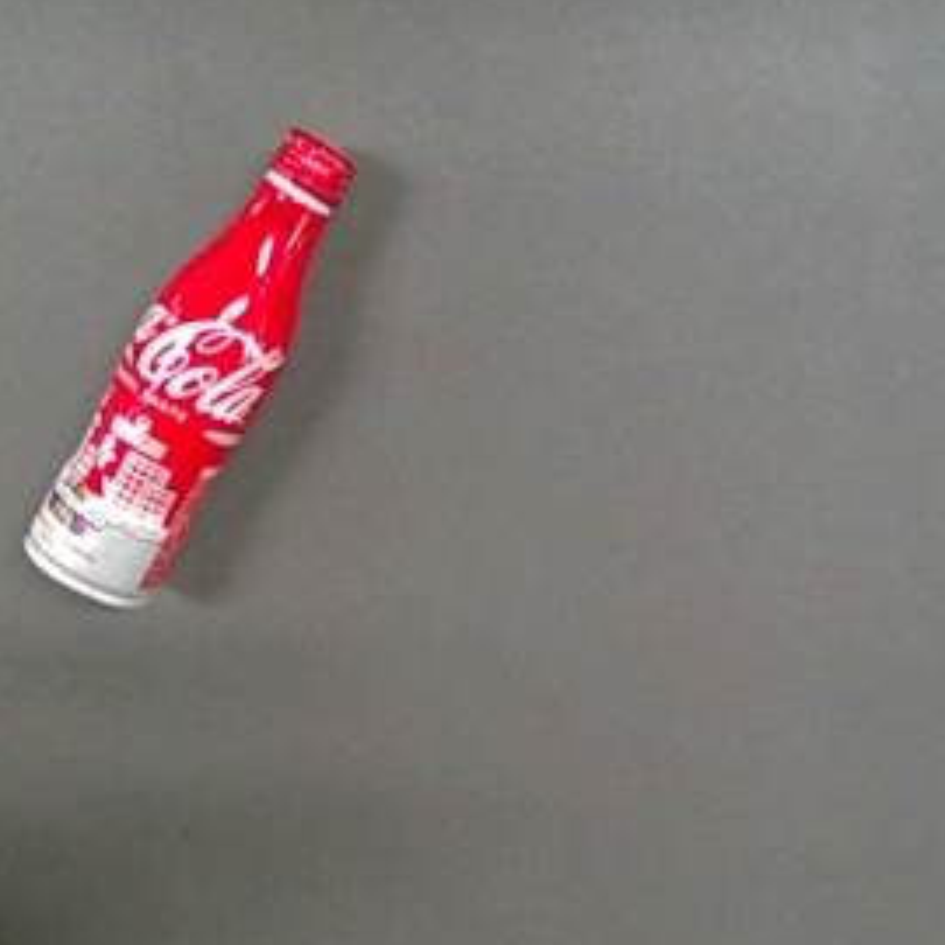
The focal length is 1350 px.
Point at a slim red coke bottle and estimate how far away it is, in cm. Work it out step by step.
Location: (201, 365)
Edges: (77, 588), (321, 143)
Span in the image = √((321 − 77)² + (588 − 143)²) = 508 px
Real span ≈ 18.4 cm
Depth = focal length × real span ÷ span in the image = 1350 × 18.4 ÷ 508 = 48.9 cm
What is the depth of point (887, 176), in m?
0.509
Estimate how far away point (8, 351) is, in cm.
52.8
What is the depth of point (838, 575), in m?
0.545
